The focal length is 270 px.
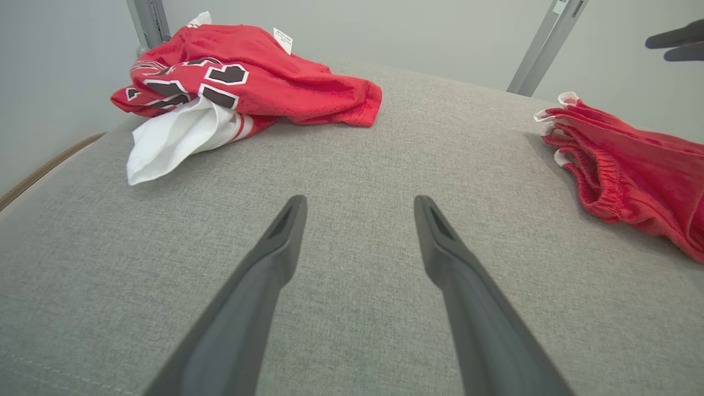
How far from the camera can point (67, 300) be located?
0.150 m

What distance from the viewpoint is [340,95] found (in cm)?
26.8

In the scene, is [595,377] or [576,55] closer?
[595,377]

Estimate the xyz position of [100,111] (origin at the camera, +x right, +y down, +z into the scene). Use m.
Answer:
(-0.547, -0.171, 0.558)

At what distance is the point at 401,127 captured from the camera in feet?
0.952

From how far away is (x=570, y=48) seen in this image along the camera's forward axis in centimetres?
63.9

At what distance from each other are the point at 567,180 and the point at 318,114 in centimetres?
25.7

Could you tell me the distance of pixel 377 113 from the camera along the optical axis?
0.938 feet

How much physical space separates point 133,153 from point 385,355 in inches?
8.59

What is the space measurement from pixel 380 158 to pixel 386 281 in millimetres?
117

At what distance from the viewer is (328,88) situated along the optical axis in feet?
0.870

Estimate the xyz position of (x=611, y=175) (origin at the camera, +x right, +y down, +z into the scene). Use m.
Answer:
(0.220, -0.012, 0.218)

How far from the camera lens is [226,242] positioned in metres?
0.180

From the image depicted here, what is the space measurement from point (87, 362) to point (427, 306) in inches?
7.79

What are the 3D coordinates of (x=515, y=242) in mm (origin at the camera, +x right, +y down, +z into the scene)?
(127, 41, 206)

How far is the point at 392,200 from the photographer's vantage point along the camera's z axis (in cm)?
21.8

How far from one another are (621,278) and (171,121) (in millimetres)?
364

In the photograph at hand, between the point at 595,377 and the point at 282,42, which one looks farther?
the point at 282,42

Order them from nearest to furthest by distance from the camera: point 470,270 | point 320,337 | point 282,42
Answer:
point 470,270 < point 320,337 < point 282,42

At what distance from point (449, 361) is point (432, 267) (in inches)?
4.30

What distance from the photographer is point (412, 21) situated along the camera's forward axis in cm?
65.2

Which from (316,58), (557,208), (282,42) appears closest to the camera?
(557,208)
